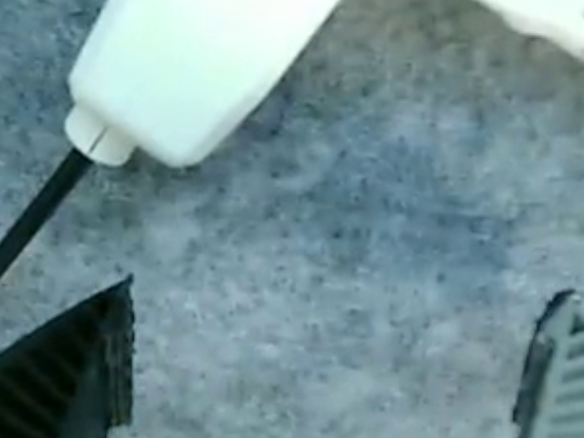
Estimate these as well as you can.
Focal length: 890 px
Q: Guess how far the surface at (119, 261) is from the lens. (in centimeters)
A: 14.1 centimeters
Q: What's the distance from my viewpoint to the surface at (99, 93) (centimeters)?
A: 10.3 centimeters
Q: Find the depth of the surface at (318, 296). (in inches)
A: 5.6 inches
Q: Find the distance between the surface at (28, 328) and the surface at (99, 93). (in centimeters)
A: 5.7 centimeters
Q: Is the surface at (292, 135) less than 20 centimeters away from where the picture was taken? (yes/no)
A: yes
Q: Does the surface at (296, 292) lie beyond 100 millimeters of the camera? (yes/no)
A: yes
